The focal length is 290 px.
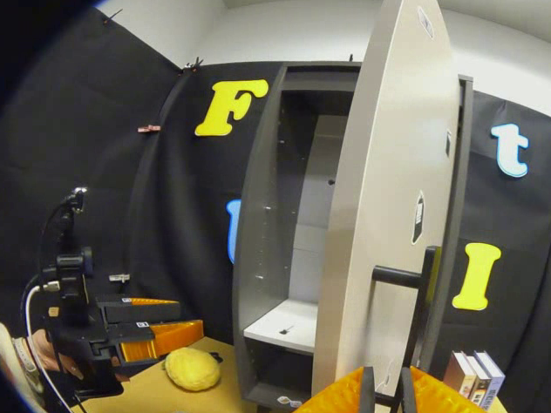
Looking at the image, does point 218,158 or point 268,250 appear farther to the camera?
point 218,158

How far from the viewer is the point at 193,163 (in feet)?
3.407

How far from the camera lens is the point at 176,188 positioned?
3.434 ft

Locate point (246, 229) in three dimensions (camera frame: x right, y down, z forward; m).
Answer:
(-0.055, 0.046, 0.522)

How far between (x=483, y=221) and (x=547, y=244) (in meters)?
0.314

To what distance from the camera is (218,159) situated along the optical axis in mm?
1010

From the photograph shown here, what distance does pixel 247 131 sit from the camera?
0.983 m

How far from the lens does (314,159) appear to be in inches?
30.79

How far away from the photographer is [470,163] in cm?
81.1

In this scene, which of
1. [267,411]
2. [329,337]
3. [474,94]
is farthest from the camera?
[474,94]

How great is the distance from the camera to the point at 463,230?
79.7cm

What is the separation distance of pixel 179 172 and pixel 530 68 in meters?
1.647

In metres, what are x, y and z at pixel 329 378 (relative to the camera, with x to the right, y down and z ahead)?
(0.020, 0.098, 0.116)

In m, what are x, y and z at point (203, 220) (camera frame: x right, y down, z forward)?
(-0.267, 0.047, 1.007)

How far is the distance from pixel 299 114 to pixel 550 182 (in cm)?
97.5

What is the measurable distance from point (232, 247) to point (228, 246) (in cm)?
1.5

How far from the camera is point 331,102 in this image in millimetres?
618

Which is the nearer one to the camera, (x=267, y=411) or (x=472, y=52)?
(x=267, y=411)

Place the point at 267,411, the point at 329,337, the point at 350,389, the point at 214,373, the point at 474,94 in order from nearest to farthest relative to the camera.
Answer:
the point at 350,389 → the point at 329,337 → the point at 267,411 → the point at 214,373 → the point at 474,94

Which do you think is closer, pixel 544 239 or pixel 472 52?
pixel 544 239

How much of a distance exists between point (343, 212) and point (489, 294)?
1.003 meters

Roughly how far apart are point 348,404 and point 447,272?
377 millimetres

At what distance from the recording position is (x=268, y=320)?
571mm
